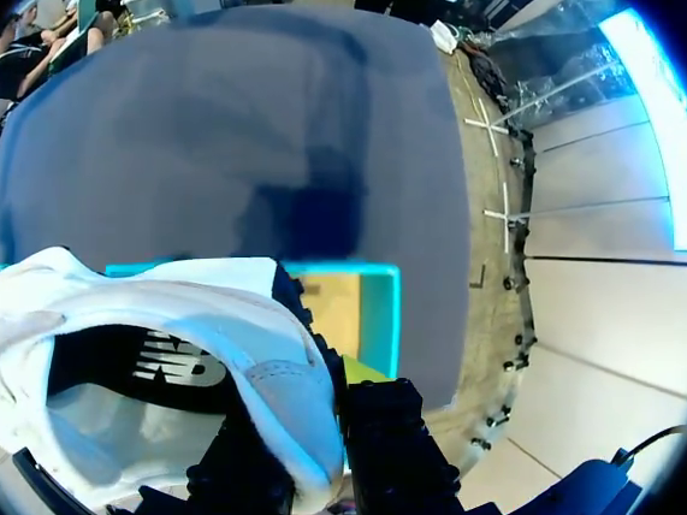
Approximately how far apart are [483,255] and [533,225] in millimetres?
442

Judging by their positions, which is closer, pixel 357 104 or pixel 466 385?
pixel 357 104

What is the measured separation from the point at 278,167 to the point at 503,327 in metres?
1.779

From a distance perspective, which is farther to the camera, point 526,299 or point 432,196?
point 526,299

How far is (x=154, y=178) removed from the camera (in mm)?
348

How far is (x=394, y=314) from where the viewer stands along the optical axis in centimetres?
29.4

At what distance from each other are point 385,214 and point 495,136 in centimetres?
165.5

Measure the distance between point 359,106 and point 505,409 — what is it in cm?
236.9

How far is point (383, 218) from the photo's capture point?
0.436m

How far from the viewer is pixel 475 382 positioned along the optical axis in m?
1.464

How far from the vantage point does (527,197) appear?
152.9cm

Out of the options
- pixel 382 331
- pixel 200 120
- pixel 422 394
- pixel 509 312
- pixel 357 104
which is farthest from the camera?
pixel 509 312

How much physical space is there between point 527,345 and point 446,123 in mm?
1888

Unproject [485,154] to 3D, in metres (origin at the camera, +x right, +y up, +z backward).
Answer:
(0.969, 0.687, -1.425)

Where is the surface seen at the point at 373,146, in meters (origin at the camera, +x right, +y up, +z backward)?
(0.057, 0.203, -0.432)

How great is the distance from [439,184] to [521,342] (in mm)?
1764

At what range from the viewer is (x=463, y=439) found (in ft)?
4.888

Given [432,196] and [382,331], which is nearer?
[382,331]

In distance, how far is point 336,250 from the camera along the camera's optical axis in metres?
0.420

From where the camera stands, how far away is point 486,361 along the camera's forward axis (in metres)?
1.475

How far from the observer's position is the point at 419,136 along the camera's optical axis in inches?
17.83

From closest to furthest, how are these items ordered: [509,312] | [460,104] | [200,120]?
1. [200,120]
2. [460,104]
3. [509,312]

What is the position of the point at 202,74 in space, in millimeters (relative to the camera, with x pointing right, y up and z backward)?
(-276, 376, -356)
